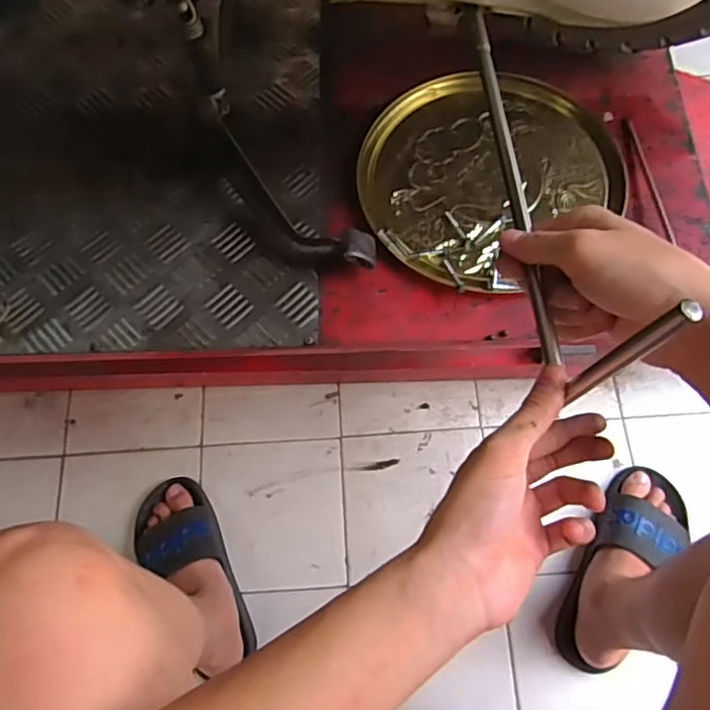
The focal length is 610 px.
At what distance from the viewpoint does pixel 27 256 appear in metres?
0.607

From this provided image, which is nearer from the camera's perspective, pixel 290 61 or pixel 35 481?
pixel 290 61

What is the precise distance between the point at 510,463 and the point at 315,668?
133mm

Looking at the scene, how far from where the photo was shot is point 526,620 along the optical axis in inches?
30.54

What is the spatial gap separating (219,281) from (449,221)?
0.233 m

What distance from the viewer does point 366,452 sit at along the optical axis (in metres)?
0.851

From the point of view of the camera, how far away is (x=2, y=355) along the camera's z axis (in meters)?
0.578

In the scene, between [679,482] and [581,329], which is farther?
[679,482]

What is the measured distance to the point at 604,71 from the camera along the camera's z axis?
674mm

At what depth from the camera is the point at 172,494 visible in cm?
81.2

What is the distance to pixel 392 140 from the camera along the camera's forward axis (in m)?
0.641

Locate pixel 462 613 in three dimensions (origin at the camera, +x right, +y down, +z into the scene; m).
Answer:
(0.051, 0.124, 0.291)

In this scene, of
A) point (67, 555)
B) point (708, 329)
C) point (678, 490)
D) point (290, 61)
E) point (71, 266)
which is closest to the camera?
point (708, 329)

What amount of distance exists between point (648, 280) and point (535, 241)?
0.065 meters

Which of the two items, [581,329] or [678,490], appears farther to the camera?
[678,490]

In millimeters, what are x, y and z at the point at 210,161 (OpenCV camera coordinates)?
(-155, -207, 651)

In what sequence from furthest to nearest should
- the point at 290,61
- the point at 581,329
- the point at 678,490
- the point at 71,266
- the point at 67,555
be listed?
the point at 678,490 > the point at 290,61 > the point at 71,266 > the point at 581,329 > the point at 67,555

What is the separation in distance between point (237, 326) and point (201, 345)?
0.124ft

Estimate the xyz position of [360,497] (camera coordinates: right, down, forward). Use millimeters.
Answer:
(8, 193, 824)

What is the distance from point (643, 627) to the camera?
21.55 inches

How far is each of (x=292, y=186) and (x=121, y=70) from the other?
0.862ft

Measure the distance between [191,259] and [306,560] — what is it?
42.9 centimetres

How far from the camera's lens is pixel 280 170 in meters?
0.633
